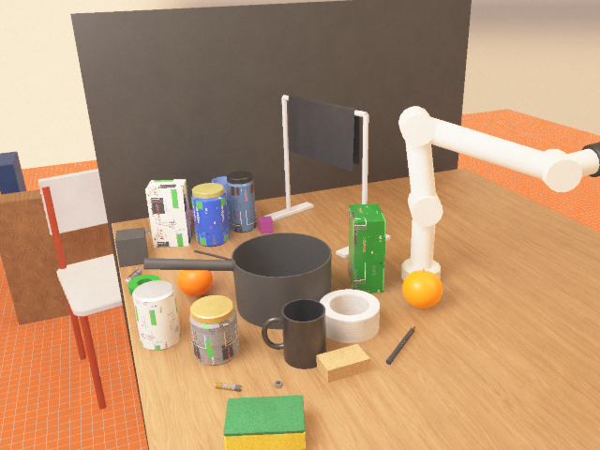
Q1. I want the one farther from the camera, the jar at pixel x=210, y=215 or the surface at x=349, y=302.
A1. The jar at pixel x=210, y=215.

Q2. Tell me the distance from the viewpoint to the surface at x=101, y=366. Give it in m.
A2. 2.53 metres.

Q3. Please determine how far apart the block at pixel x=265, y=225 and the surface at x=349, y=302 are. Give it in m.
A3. 0.45 metres.

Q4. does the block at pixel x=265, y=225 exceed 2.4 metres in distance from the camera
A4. No.

